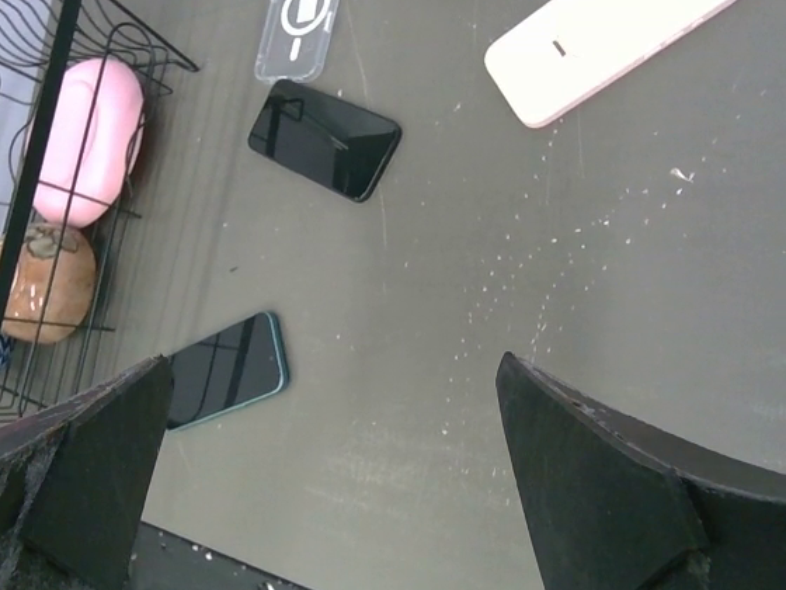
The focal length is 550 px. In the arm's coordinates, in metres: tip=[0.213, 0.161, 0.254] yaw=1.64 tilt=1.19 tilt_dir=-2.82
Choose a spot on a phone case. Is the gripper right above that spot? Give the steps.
Phone case: pixel (639, 0)
Going straight down, the gripper lands at: (536, 403)
Gap right in the picture ≈ 0.089 m
Gap up in the picture ≈ 0.252 m
Picture right, in the arm's axes = (cos(yaw), sin(yaw)) = (cos(1.64), sin(1.64)) = (-0.069, 0.998)
Picture up, in the arm's axes = (-sin(yaw), cos(yaw)) = (-0.998, -0.069)
Move = gap right · picture right + gap up · picture up = 0.089 · (-0.069, 0.998) + 0.252 · (-0.998, -0.069) = (-0.258, 0.071) m
New position = tip + move = (0.213, 0.161) + (-0.258, 0.071) = (-0.045, 0.232) m
Length of the move = √((-0.258)² + 0.071²) = 0.268 m
Lined up (within 0.02 m)? 0.268 ≥ 0.02, so no
